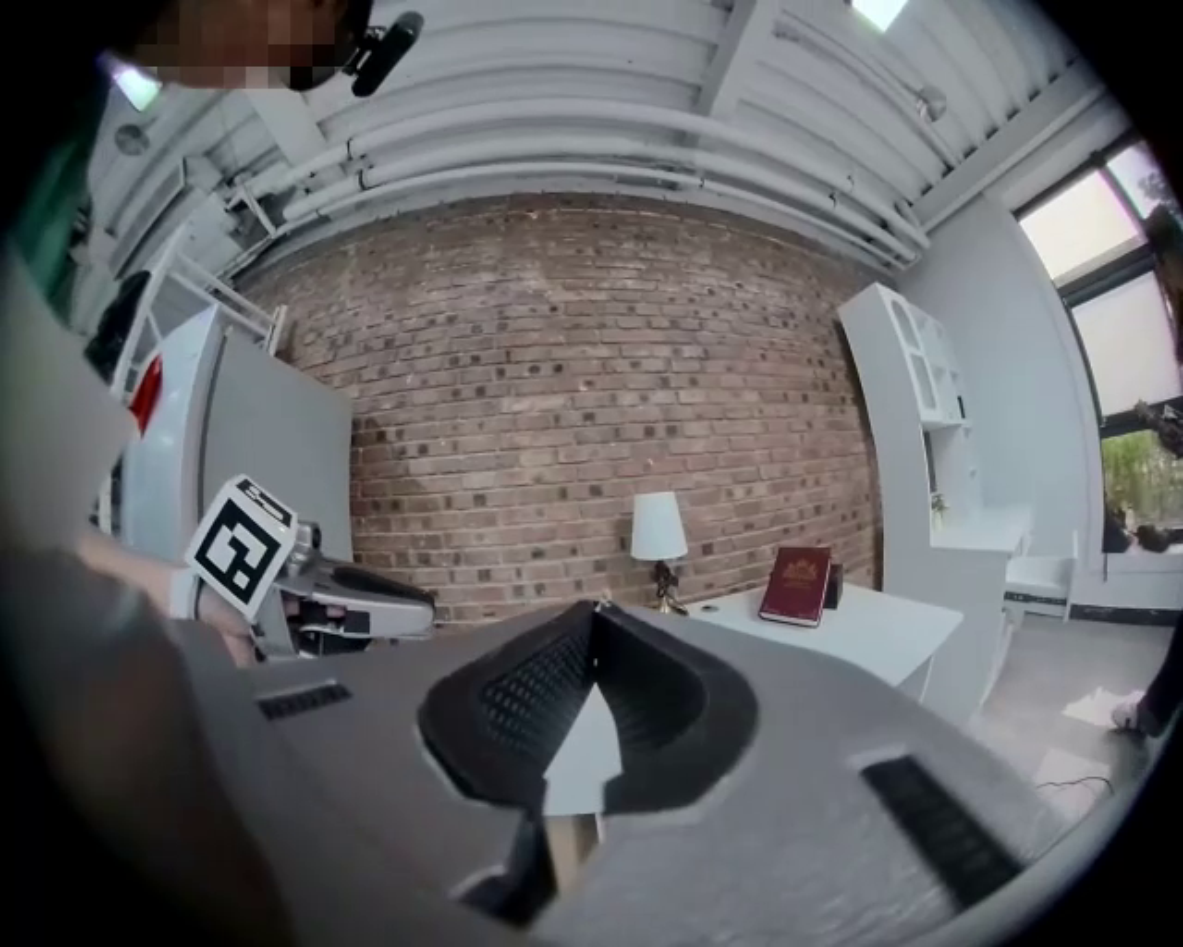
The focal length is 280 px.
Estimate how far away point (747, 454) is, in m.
0.95
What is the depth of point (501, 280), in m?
0.93
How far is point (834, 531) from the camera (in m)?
0.96
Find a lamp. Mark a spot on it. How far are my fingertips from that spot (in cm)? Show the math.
Where the fingertips would meet: at (579, 596), depth ≈ 10.7 cm
Lamp: at (658, 537), depth ≈ 70.8 cm
Ahead = object depth − fingertip depth = 70.8 − 10.7 = 60.1 cm
Right of the fingertips ≈ 17.0 cm
Down from the fingertips ≈ 13.6 cm
Distance = √(ahead² + right² + down²) = √(60.1² + 17.0² + 13.6²) = 63.9 cm
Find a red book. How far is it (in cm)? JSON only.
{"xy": [795, 596], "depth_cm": 59.5}
